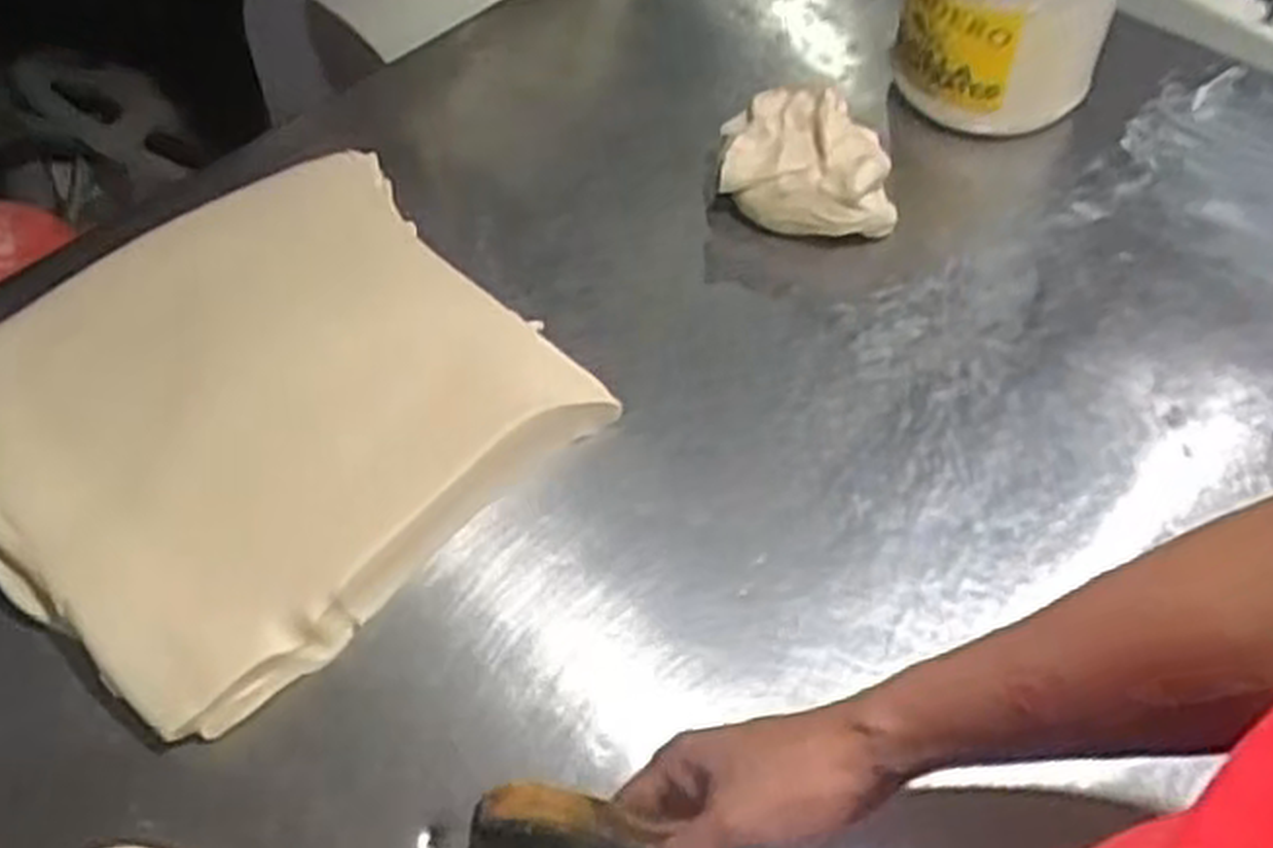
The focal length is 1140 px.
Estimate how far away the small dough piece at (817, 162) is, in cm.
90.0
